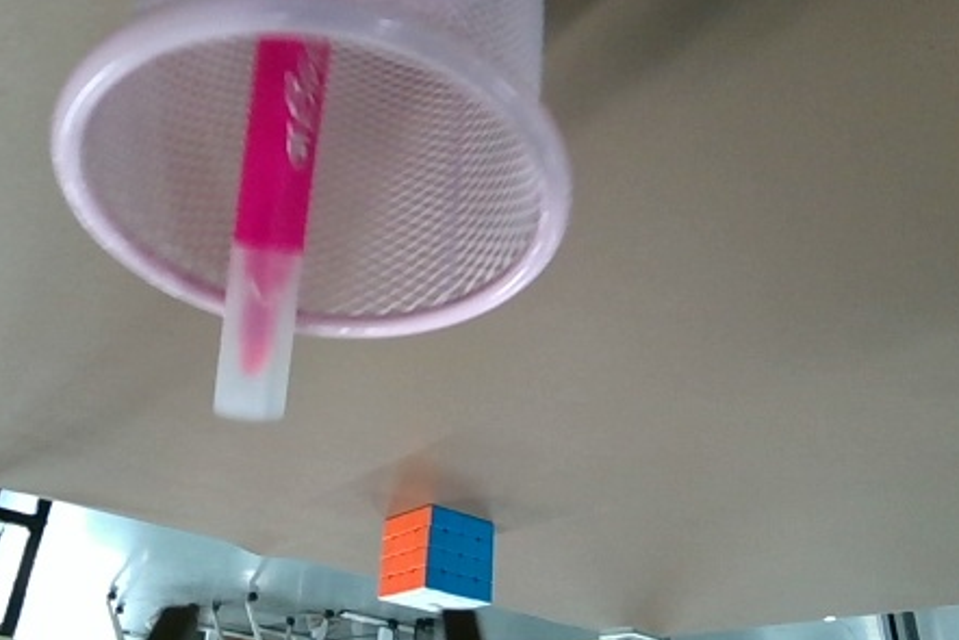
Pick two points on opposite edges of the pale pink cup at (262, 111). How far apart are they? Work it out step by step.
Physical size: about 7.5 cm
Opposite edges: (53, 128), (540, 89)
Apparent size = sqrt((540 - 53)^2 + (128 - 89)^2) = 489 px
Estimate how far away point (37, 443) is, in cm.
53.9
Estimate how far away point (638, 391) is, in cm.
39.9
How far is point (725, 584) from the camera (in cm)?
70.2
